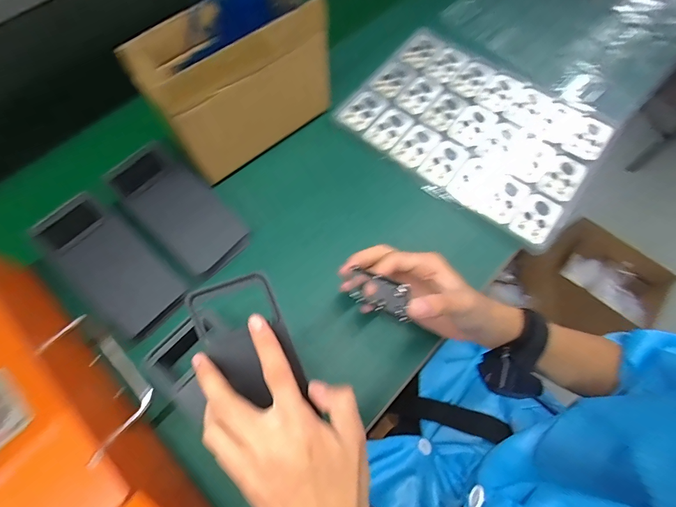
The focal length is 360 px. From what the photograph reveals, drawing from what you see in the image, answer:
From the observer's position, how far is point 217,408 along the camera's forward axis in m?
0.249

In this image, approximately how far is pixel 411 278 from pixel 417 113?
0.858 feet

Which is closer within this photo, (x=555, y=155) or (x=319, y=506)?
(x=319, y=506)

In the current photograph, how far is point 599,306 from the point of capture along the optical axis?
0.953m

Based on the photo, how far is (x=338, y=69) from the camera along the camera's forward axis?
3.375ft

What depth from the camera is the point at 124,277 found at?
37.9 cm

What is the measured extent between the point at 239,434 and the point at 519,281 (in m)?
0.973

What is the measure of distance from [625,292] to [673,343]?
88.6cm

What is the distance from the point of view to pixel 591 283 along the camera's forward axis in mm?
1106

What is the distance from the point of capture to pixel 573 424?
323 mm

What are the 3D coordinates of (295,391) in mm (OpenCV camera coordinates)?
(-29, 95, 244)

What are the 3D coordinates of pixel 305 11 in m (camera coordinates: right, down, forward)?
(-0.033, -0.245, 0.361)

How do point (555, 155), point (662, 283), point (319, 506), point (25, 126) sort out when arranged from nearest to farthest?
point (319, 506)
point (555, 155)
point (25, 126)
point (662, 283)

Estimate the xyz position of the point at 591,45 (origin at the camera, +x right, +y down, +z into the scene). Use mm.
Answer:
(404, -331, 569)

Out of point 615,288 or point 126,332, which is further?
point 615,288

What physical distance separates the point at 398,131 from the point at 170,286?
340 millimetres

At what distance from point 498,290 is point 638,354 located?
2.138 feet

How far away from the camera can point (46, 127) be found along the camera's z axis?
2.515 feet

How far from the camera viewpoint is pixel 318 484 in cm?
23.0

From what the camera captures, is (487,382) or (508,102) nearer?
(487,382)

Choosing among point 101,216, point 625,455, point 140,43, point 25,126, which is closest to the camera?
point 625,455

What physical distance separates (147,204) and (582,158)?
1.804ft

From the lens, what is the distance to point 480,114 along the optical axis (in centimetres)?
48.6
